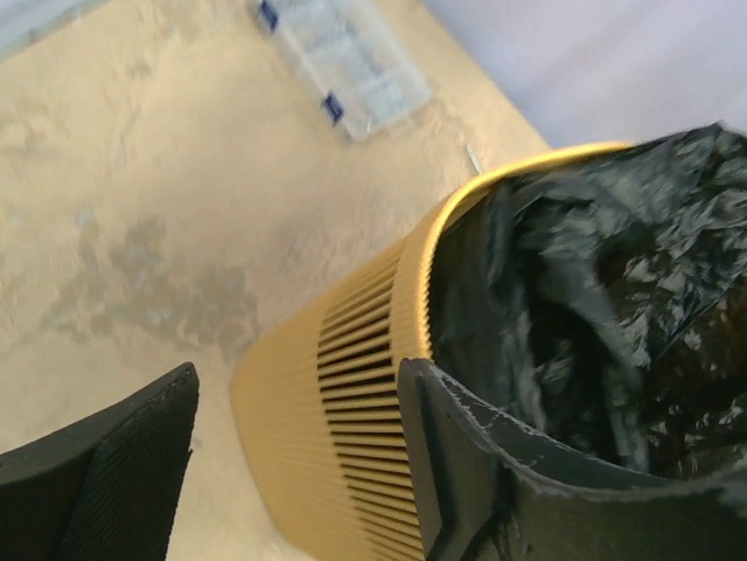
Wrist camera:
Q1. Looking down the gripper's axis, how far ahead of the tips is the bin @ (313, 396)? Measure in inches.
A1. 2.1

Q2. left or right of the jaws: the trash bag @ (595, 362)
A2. right

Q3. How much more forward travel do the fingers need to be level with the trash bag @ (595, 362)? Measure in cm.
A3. 1.7

